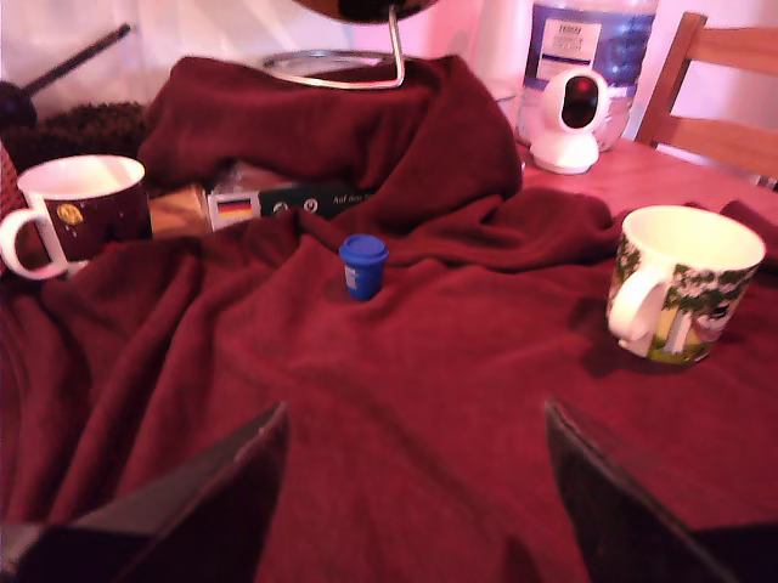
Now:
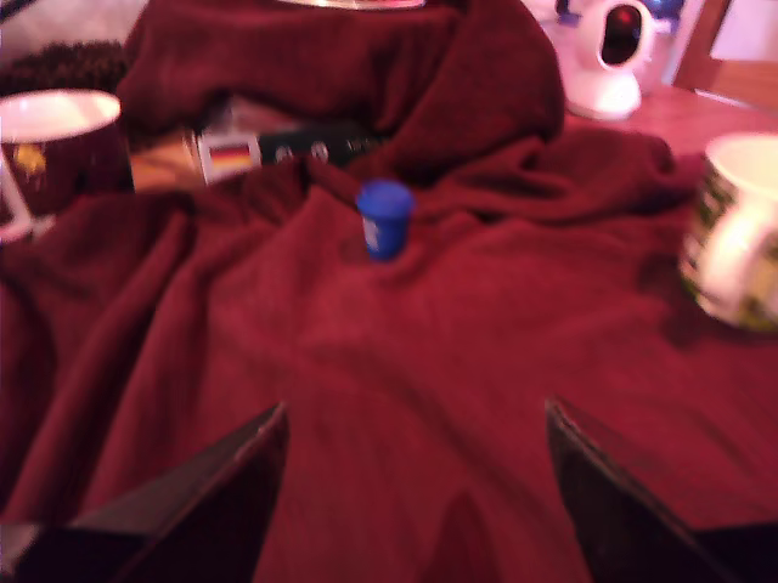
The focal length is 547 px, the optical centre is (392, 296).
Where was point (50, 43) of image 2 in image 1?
[78, 103]
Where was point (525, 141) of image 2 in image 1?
[487, 199]
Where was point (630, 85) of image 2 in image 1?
[589, 144]
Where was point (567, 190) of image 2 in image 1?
[520, 241]
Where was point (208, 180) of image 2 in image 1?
[214, 227]
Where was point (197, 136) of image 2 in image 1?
[207, 193]
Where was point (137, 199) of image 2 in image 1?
[156, 245]
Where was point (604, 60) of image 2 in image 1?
[566, 122]
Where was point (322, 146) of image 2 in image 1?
[314, 201]
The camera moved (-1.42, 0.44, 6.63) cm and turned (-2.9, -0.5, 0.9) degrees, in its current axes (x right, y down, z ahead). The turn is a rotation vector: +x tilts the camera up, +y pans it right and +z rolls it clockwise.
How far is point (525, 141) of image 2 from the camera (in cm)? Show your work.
In image 1: (487, 199)
Lens distortion: small
Without the rotation = (487, 199) rotated by (2.9, 0.5, -0.9) degrees = (491, 168)
Parallax in x = 491 - 525 = -34 px
Pixels from centre = 491 - 392 = 99 px
Depth = (focal length * move right - pixels from centre * move ahead) / parallax = (547 * (-1.42) - 99 * 6.63) / (-34) = (-776.74 - 656.37) / (-34) = -1433.11 / (-34) = 42.2 cm
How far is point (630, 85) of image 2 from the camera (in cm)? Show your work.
In image 1: (589, 144)
Lens distortion: small
Without the rotation = (589, 144) rotated by (2.9, 0.5, -0.9) degrees = (595, 110)
Parallax in x = 595 - 630 = -35 px
Pixels from centre = 595 - 392 = 203 px
Depth = (focal length * move right - pixels from centre * move ahead) / parallax = (547 * (-1.42) - 203 * 6.63) / (-35) = (-776.74 - 1345.89) / (-35) = -2122.63 / (-35) = 60.6 cm
